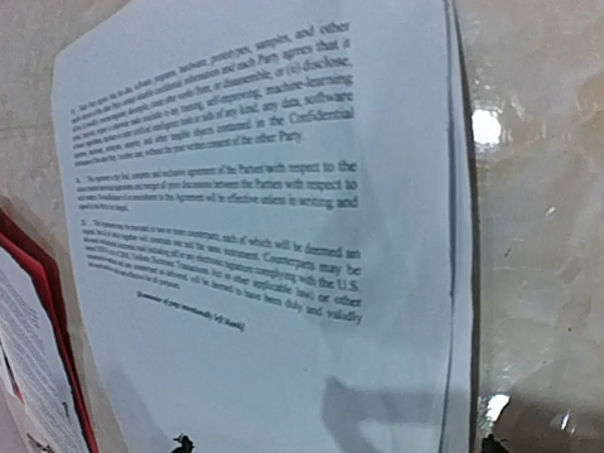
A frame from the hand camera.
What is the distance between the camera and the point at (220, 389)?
0.160 meters.
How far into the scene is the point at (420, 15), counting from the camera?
0.087 meters.
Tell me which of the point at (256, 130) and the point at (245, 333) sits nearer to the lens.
The point at (256, 130).
